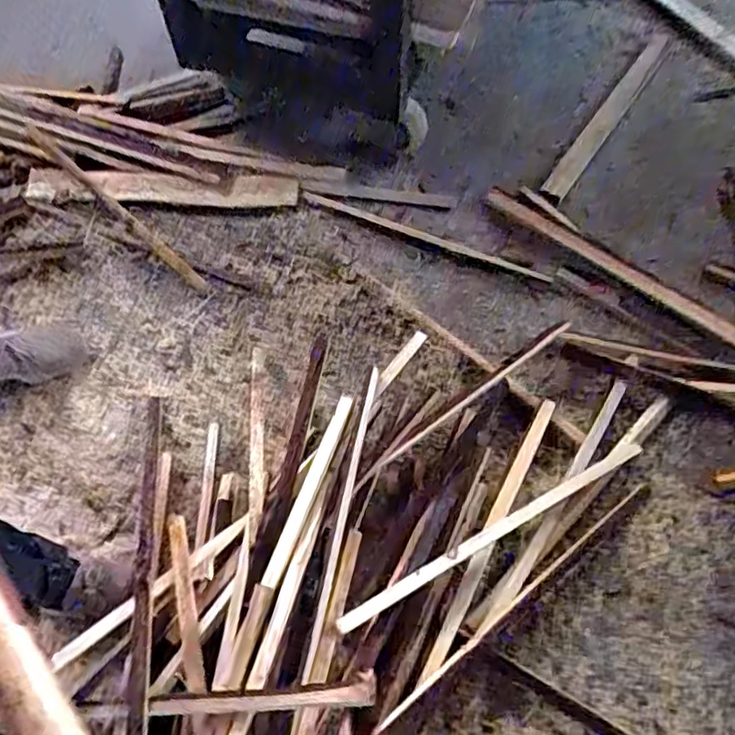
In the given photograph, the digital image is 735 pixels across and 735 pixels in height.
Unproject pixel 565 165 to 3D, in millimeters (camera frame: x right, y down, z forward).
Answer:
(386, -394, 1192)

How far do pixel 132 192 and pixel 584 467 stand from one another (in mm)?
913

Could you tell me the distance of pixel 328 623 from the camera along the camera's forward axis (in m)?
0.694

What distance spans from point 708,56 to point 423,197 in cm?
83.2

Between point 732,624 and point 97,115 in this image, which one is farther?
point 97,115

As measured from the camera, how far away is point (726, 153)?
150.0cm

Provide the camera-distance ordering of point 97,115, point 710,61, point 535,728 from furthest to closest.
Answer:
point 710,61 → point 97,115 → point 535,728

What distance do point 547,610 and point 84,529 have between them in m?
0.640

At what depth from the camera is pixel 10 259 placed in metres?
1.072

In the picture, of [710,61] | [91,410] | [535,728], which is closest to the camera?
[535,728]

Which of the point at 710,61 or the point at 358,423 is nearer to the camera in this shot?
the point at 358,423

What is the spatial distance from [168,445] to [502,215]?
697 mm

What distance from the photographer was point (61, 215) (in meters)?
1.108

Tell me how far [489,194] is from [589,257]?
21.1 centimetres

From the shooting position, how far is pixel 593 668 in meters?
0.778

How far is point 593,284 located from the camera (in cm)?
105.7

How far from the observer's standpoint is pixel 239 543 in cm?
74.9

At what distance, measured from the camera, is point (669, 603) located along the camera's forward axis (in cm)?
82.1

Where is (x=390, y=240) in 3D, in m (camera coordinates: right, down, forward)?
(0.042, -0.229, 1.099)

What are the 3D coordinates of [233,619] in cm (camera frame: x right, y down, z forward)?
(-15.5, 29.1, 70.7)

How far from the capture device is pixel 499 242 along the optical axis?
1.078m

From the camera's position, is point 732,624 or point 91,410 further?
point 91,410

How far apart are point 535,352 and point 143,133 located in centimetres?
82.1
